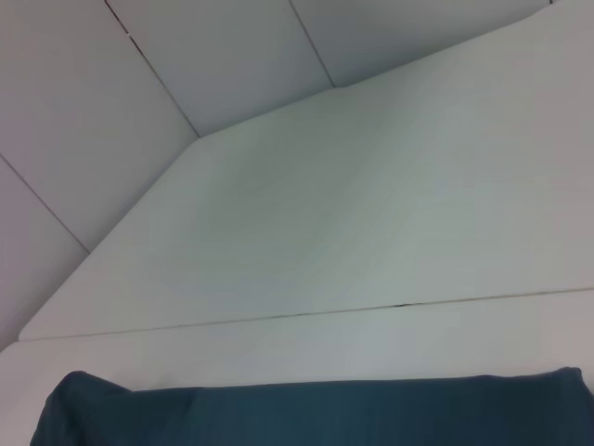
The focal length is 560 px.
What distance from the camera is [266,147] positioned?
3.290 ft

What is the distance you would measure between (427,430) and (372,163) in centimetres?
42.3

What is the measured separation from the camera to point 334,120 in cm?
93.3

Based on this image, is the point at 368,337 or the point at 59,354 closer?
the point at 368,337

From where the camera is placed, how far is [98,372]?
66.9cm

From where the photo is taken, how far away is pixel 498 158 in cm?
58.5

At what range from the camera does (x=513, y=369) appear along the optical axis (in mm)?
374

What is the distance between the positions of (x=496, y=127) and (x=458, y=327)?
0.978ft

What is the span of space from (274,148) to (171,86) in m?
0.379

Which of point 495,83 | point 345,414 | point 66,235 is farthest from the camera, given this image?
point 66,235

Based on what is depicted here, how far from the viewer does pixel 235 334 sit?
0.579 meters

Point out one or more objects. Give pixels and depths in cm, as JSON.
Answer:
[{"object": "shirt", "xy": [316, 413], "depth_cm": 43.4}]

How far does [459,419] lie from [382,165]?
1.314ft

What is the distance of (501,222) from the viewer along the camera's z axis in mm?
499

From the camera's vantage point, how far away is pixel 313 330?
517 millimetres

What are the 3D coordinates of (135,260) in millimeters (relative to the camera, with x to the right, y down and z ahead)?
(-266, 56, 901)

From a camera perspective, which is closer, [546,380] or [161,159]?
[546,380]

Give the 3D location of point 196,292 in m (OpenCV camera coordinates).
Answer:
(-0.131, 0.083, 0.699)
